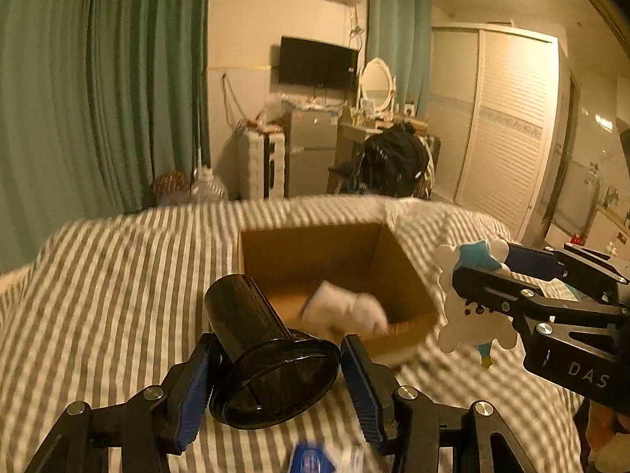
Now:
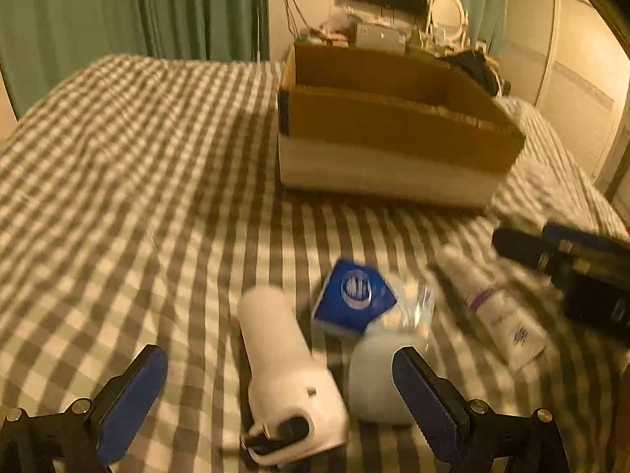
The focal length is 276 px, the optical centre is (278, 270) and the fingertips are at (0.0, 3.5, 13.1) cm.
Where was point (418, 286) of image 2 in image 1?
[351, 454]
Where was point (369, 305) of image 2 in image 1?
out of view
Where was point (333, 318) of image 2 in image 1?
out of view
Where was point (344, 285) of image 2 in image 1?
[302, 463]
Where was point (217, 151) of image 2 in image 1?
[187, 346]
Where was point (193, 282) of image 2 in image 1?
out of view
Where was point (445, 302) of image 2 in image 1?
[371, 454]
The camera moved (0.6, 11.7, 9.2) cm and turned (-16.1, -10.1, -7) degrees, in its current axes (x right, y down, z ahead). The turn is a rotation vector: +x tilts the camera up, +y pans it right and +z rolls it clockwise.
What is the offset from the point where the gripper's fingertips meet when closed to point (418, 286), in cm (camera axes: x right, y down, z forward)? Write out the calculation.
In image 1: (351, 454)
Lens distortion: too large to triangulate
Depth by eye ≈ 16.2 cm
Right of the camera ≈ 9.1 cm
Down from the camera ≈ 1.1 cm
From the fingertips = (right, down, depth) - fingertips = (9.1, 1.1, 16.2) - (0.0, 3.5, 13.1) = (9.1, -2.4, 3.1) cm
Between the fingers? no
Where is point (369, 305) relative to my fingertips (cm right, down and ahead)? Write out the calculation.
In image 1: out of view, so can't triangulate
Depth by eye ≈ 15.6 cm
Right of the camera ≈ 5.4 cm
Down from the camera ≈ 2.1 cm
From the fingertips = (right, down, depth) - fingertips = (5.4, 2.1, 15.6) - (0.0, 3.5, 13.1) = (5.4, -1.4, 2.5) cm
Between the fingers? no
